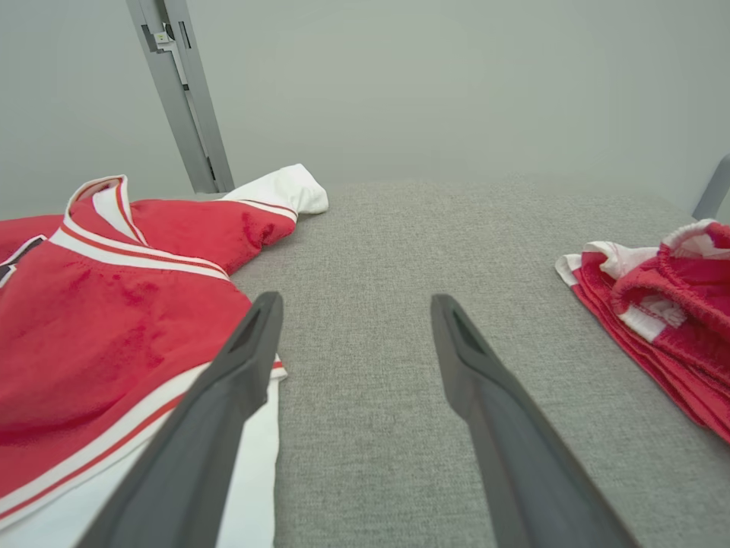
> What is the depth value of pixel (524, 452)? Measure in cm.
6.7cm.
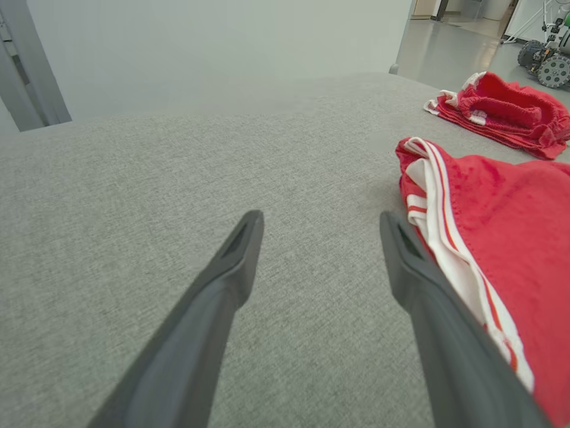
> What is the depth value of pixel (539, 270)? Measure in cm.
14.5cm.
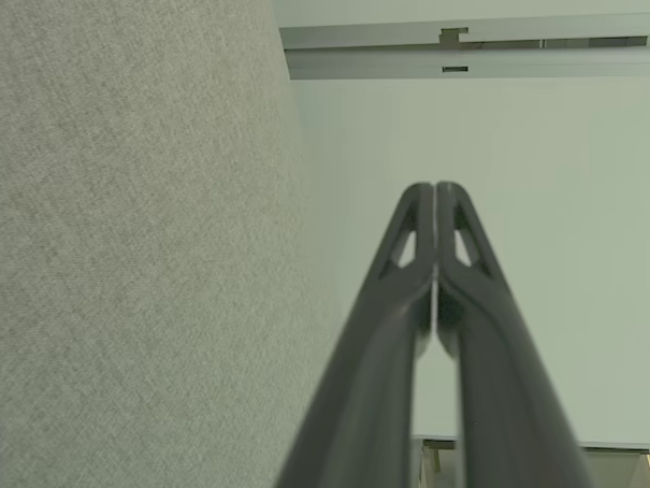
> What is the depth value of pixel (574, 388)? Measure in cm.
105.3cm.
